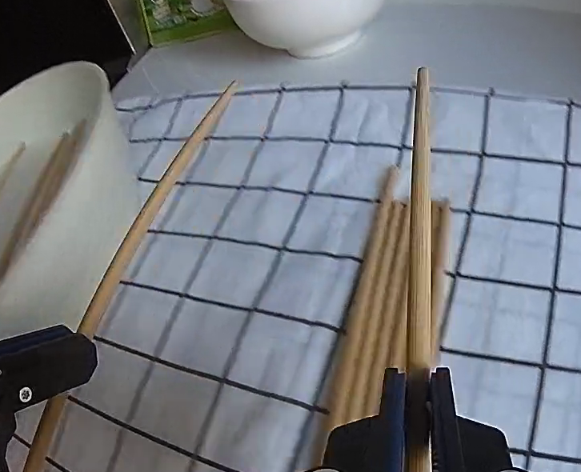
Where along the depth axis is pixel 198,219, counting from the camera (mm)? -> 304 mm
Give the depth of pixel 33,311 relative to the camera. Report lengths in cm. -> 23 cm
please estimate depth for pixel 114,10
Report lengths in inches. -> 18 in
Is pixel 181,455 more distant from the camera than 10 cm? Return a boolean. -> True
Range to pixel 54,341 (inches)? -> 6 in
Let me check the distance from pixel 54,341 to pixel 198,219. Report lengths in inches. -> 6 in
